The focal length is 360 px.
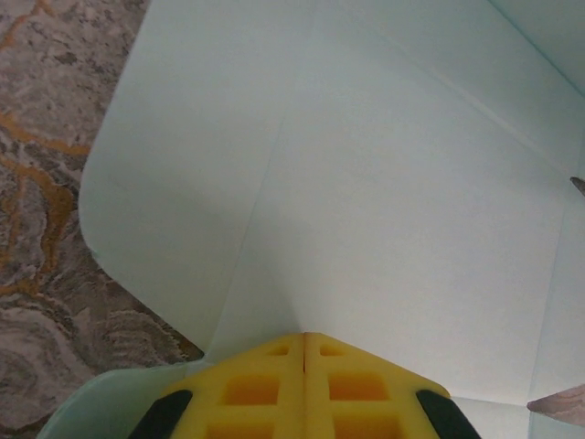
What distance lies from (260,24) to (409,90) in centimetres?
5.2

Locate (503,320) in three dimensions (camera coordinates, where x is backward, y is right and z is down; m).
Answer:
(-0.139, 0.080, 0.039)

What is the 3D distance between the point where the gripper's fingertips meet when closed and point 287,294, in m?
0.016

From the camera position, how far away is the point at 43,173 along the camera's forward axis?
0.227 feet

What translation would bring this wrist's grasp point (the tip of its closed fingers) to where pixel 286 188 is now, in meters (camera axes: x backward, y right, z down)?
(-0.001, -0.004, -0.043)

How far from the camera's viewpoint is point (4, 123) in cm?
6.6

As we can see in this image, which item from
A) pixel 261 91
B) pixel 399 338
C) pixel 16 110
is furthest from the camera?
pixel 399 338

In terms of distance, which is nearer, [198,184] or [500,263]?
[198,184]

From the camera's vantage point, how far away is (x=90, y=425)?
0.237 ft

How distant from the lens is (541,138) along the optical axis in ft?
0.494

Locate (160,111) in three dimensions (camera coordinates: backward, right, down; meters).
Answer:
(-0.079, -0.030, -0.024)

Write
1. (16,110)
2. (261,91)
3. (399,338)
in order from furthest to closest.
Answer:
(399,338) > (261,91) > (16,110)

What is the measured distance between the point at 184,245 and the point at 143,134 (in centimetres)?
2.6

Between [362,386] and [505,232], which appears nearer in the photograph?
[362,386]

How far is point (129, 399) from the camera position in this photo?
0.248 ft

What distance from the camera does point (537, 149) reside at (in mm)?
149

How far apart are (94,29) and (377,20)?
78mm

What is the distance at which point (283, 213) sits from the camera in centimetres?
9.3

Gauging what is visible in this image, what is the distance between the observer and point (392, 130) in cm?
11.1

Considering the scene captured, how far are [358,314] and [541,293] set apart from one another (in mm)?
98

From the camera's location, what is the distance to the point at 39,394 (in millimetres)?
69

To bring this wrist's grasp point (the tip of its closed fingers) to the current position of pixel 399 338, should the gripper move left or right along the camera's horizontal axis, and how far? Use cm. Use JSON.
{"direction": "right", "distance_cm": 3.1}

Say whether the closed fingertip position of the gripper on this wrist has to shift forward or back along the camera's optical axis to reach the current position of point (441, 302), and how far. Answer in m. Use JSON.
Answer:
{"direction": "forward", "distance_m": 0.029}

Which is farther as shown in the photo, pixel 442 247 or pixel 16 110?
pixel 442 247

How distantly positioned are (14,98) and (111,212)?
0.027 m

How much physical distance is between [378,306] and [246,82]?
74mm

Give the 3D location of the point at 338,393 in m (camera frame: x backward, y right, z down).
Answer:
(-0.072, 0.008, 0.035)
